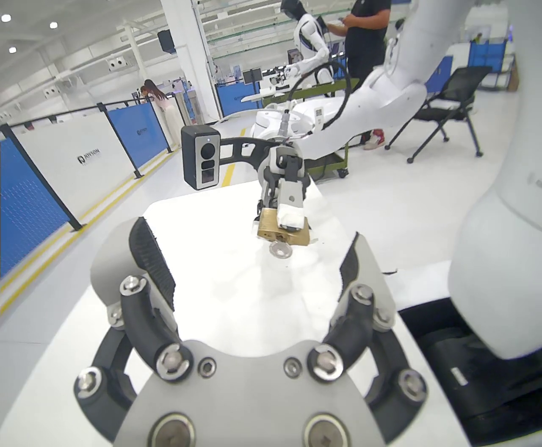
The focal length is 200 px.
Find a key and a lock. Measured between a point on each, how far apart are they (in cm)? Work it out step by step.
Key: at (281, 251), depth ≈ 16.4 cm
Lock: at (267, 220), depth ≈ 17.9 cm
Gap in the image plane ≈ 2.7 cm
Depth gap = 17.9 - 16.4 = 1.5 cm
Total distance = √(gap in the image plane² + depth gap²) = √(2.7² + 1.5²) = 3.1 cm
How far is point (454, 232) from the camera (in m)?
1.130
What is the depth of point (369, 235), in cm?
124.1
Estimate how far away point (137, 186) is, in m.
2.892
